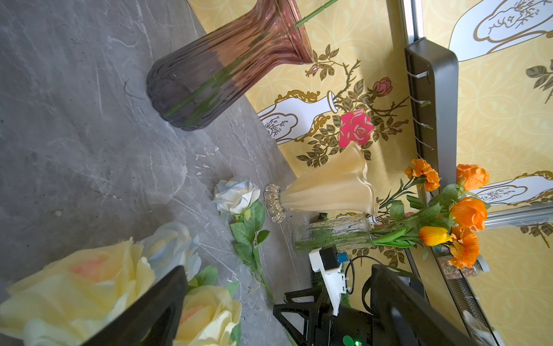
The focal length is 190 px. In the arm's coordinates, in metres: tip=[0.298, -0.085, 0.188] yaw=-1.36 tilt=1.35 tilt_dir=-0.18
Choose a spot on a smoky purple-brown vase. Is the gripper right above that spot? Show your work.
Smoky purple-brown vase: at (215, 75)
Going straight down, the gripper lands at: (99, 298)
Gap right in the image ≈ -0.023 m (as if seen from straight overhead; perspective puts the point's pixel right of the landing spot)
Gap up in the image ≈ 0.213 m
Image right, in the arm's axes = (cos(yaw), sin(yaw)) = (cos(-1.36), sin(-1.36)) = (0.209, -0.978)
Image up, in the arm's axes = (-sin(yaw), cos(yaw)) = (0.978, 0.209)
Move = gap right * image right + gap up * image up = -0.023 * (0.209, -0.978) + 0.213 * (0.978, 0.209) = (0.204, 0.067) m
New position = tip + move = (0.298, -0.085) + (0.204, 0.067) = (0.502, -0.018) m
Length of the move = sqrt(0.204^2 + 0.067^2) = 0.215 m
Lined up (within 0.02 m)? 0.215 >= 0.02, so no
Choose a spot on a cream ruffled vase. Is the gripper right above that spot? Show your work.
Cream ruffled vase: at (326, 189)
Going straight down, the gripper lands at: (99, 298)
Gap right in the image ≈ 0.240 m
Gap up in the image ≈ 0.183 m
Image right, in the arm's axes = (cos(yaw), sin(yaw)) = (cos(-1.36), sin(-1.36)) = (0.209, -0.978)
Image up, in the arm's axes = (-sin(yaw), cos(yaw)) = (0.978, 0.209)
Move = gap right * image right + gap up * image up = 0.240 * (0.209, -0.978) + 0.183 * (0.978, 0.209) = (0.229, -0.196) m
New position = tip + move = (0.298, -0.085) + (0.229, -0.196) = (0.527, -0.281) m
Length of the move = sqrt(0.229^2 + (-0.196)^2) = 0.301 m
Lined up (within 0.02 m)? 0.301 >= 0.02, so no
